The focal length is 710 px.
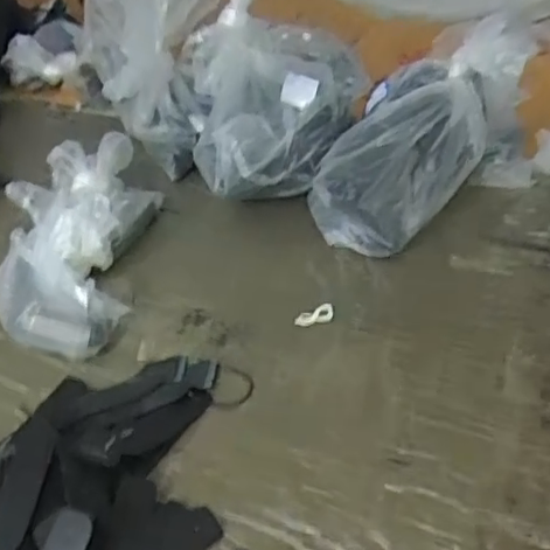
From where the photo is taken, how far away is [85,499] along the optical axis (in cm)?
47.1

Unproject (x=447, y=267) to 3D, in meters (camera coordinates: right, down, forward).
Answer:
(0.161, -0.007, 0.664)

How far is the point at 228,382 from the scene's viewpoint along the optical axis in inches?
22.66

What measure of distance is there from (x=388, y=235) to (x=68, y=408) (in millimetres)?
330

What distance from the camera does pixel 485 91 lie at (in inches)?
29.19

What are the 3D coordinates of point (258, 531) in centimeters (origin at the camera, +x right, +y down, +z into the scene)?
(-1.1, 16.8, 46.5)

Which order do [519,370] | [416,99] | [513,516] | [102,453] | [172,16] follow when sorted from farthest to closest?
[172,16], [416,99], [519,370], [102,453], [513,516]

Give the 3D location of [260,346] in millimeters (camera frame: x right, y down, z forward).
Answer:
(-12, 61, 611)

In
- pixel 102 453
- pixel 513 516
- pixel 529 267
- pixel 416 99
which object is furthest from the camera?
pixel 416 99

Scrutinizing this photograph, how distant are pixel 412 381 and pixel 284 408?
102mm

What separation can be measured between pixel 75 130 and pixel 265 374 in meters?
0.543

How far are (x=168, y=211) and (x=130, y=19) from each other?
0.210 metres

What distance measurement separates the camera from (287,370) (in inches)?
22.99

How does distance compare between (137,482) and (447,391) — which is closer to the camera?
(137,482)

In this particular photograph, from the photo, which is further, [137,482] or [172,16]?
[172,16]

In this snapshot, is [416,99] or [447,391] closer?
[447,391]

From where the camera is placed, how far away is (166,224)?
0.780 meters

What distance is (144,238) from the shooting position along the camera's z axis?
0.752 metres

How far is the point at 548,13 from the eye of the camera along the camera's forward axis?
1.289 m

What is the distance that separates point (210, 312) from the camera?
2.156 ft

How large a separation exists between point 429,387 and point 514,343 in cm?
8.0

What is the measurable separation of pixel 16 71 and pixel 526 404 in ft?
2.975

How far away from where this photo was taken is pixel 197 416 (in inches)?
21.60
